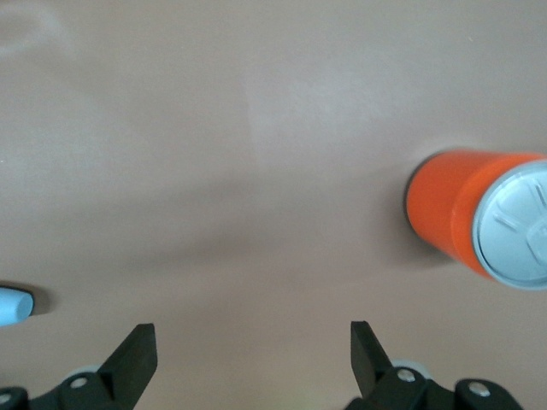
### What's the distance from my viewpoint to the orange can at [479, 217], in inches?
16.1 in

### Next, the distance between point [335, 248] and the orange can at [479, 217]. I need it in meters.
0.271 m

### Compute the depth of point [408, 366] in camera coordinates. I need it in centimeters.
68.0 cm

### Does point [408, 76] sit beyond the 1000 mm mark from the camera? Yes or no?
no

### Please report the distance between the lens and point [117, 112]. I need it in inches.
22.9 in

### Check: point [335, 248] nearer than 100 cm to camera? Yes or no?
yes

